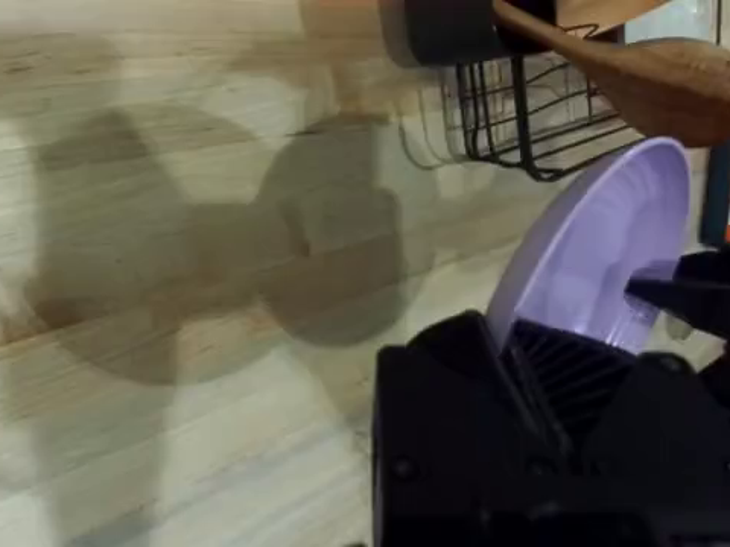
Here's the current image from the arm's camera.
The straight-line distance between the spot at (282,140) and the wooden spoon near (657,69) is 24.3 cm.
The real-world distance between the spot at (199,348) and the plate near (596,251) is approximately 27.6 cm.
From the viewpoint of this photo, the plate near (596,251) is 22.5 cm away.
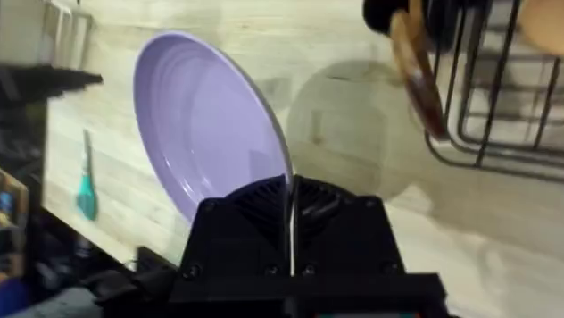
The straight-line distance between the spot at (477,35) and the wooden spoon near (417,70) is 24.5 cm.
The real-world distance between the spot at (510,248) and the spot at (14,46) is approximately 99.2 cm.
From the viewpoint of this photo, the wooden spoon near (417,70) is 14.3 cm away.
